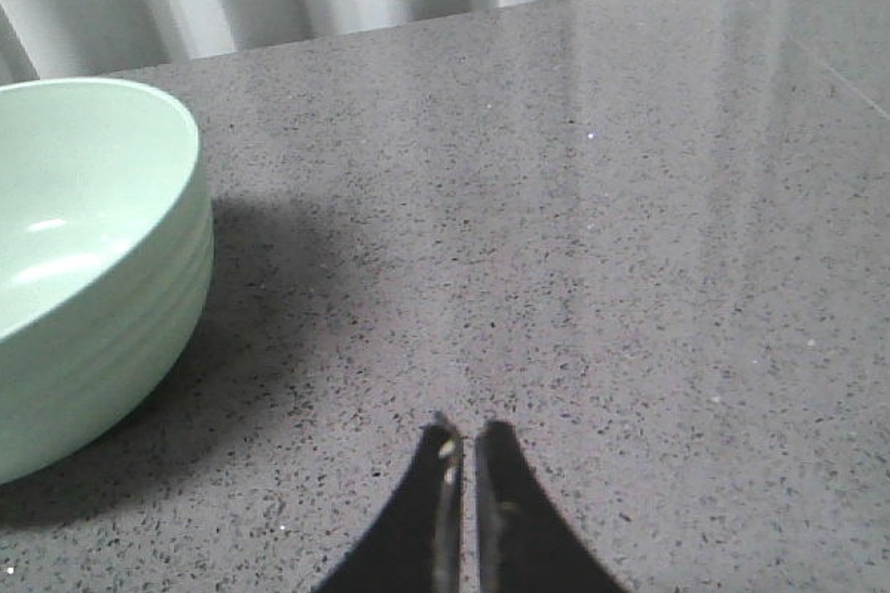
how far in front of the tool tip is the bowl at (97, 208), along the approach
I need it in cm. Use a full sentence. The gripper's remaining advance to be level with the bowl is 24.9cm.
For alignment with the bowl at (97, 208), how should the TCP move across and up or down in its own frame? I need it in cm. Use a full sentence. To center the bowl at (97, 208) on the tool axis, the gripper moves 17.4cm to the left and 2.4cm down.
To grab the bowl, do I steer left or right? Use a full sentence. From the hand's current position, the bowl is to the left.
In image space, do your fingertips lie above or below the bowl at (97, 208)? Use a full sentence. In the image, the fingertips are below the bowl at (97, 208).
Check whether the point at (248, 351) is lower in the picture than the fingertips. No.
